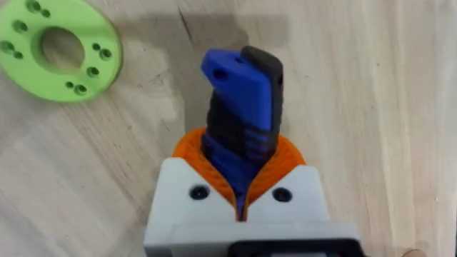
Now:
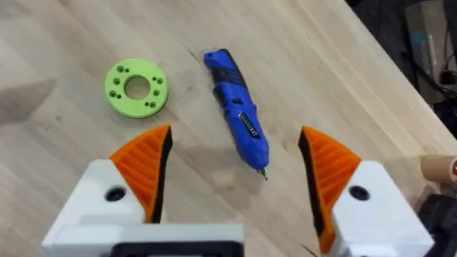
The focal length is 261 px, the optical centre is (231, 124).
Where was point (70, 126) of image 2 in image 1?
out of view
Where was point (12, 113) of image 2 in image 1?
out of view
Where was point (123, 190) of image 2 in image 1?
on the gripper
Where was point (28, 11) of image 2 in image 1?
out of view
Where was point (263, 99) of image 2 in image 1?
hidden
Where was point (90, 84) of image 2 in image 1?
out of view
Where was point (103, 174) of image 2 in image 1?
on the gripper
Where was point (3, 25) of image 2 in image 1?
out of view
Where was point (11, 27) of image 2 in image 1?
out of view
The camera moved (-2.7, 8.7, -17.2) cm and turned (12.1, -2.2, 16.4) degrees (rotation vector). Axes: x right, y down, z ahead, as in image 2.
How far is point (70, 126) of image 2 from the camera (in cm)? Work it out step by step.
Match in image 1: out of view, so can't triangulate
Depth by eye: about 37.7 cm
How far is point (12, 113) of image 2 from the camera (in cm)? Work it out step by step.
Match in image 1: out of view, so can't triangulate
Depth by eye: about 35.6 cm
